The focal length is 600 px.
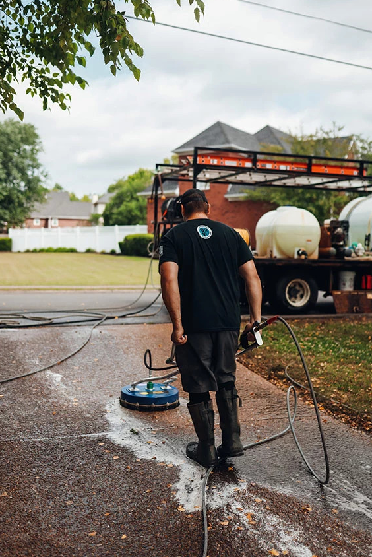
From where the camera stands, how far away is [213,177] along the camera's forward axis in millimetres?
13263

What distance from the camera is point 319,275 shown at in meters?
13.3

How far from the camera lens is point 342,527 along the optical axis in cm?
358

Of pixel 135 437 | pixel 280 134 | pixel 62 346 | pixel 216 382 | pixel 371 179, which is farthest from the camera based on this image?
pixel 280 134

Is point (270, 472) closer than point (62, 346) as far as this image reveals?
Yes

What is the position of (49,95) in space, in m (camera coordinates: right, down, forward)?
(-1.64, -2.20, 7.18)

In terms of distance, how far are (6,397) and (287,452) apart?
3.04 meters

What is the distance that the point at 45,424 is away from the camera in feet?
17.9

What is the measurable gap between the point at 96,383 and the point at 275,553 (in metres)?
4.07

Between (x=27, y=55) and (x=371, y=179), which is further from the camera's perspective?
(x=371, y=179)

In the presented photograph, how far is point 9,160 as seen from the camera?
4954cm

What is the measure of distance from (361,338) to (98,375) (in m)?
4.78

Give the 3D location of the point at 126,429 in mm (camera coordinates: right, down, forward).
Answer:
(-524, 1329, 5309)

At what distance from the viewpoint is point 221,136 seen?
117 feet

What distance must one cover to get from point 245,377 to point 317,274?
628 centimetres

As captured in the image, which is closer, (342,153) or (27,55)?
(27,55)

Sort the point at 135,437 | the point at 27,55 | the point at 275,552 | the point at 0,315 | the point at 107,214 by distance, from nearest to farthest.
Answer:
the point at 275,552 → the point at 135,437 → the point at 27,55 → the point at 0,315 → the point at 107,214

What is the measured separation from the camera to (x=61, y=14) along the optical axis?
6311 millimetres

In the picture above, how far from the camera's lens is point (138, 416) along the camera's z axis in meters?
5.72

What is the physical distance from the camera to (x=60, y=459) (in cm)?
459

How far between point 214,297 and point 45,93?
4.15 m

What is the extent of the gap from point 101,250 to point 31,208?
853cm

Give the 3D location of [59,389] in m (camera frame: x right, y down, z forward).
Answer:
(-1.39, 1.23, 6.67)
